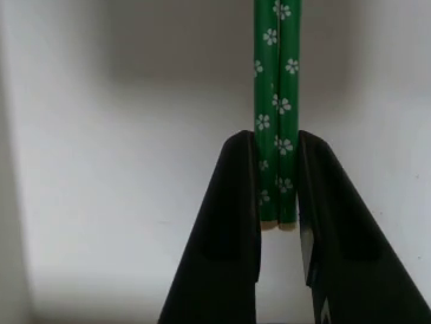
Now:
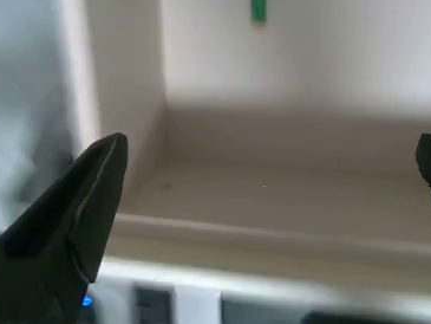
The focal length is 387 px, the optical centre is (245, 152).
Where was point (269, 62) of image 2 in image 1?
[275, 263]
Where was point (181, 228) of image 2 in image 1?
out of view
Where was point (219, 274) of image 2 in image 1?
out of view
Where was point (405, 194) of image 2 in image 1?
out of view
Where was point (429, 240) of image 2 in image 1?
out of view
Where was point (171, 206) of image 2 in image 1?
out of view
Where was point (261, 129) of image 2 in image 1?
out of view
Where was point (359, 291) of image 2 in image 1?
out of view
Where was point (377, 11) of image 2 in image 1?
out of view
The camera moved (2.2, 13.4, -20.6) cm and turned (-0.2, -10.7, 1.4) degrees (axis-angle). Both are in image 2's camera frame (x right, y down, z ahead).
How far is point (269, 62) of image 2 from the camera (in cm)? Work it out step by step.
In image 1: (275, 263)
Lens distortion: small
Corrected for the turn = (275, 263) rotated by (0.2, 10.7, -1.4) degrees = (352, 264)
Shift in y = 264 - 62 = 202 px
Pixels from centre = 264 - 152 = 112 px
Depth = (focal length * move down - pixels from centre * move ahead) / shift = (387 * 13.4 - 112 * (-20.6)) / 202 = (5185.8 - (-2307.2)) / 202 = 7493 / 202 = 37.1 cm
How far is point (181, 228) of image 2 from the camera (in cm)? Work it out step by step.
In image 1: out of view, so can't triangulate
Depth: about 28.5 cm
